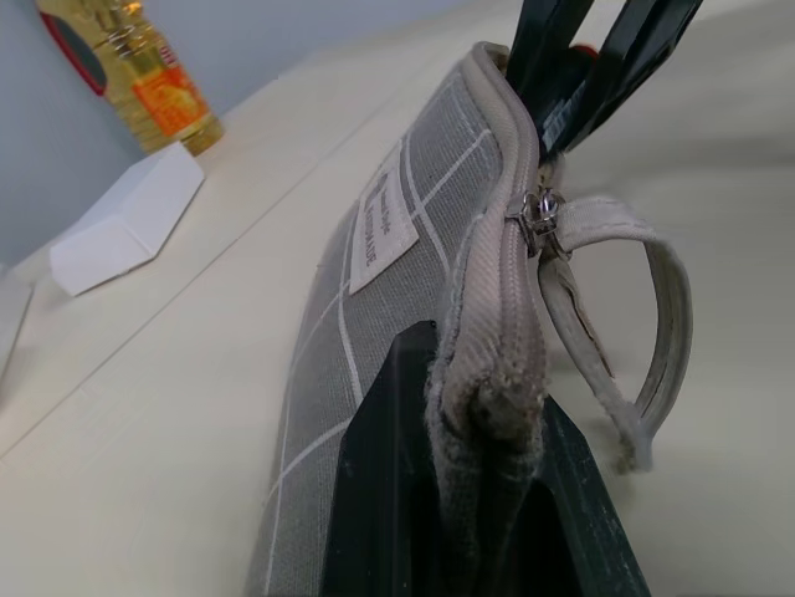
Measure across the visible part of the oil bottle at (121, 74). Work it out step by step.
Actual size ~ 10.0 cm
Opposite edges: (95, 93), (167, 42)
Size in the image = sqrt((167 - 95)**2 + (93 - 42)**2) = 88 px
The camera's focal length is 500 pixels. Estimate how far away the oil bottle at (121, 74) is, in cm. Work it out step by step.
Depth = focal length * actual size / size in the image = 500 * 10.0 / 88 = 56.8 cm
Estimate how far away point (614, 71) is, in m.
0.133
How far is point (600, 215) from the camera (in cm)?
8.3
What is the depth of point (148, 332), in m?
0.286
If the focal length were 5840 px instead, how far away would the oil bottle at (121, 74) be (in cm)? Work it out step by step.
Depth = focal length * actual size / size in the image = 5840 * 10.0 / 88 = 663.6 cm
